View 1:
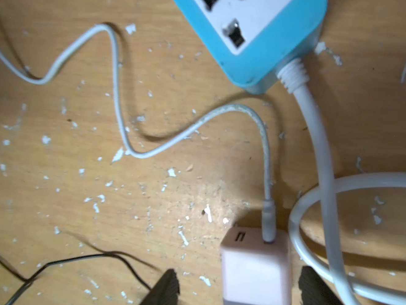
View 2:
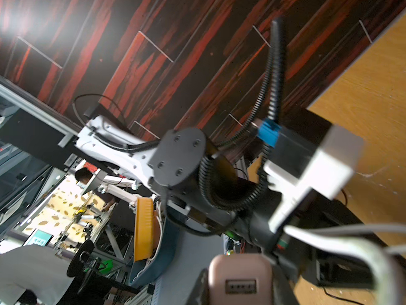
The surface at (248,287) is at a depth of seventy-five millimetres.
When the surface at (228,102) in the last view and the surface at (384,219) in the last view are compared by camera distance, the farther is the surface at (228,102) in the last view.
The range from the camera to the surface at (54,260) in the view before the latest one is two hundred twenty-one millimetres.
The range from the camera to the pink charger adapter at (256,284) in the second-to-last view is one hundred seven millimetres.
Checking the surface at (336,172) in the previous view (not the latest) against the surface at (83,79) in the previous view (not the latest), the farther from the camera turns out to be the surface at (83,79) in the previous view (not the latest).
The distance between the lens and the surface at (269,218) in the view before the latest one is one hundred fifteen millimetres.
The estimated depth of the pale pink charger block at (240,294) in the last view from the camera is seventy-four millimetres.
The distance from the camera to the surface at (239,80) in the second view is six hundred fifty-five millimetres.
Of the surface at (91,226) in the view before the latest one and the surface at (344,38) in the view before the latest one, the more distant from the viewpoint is the surface at (91,226) in the view before the latest one.
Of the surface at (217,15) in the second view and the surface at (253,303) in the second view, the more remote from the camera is the surface at (217,15) in the second view.
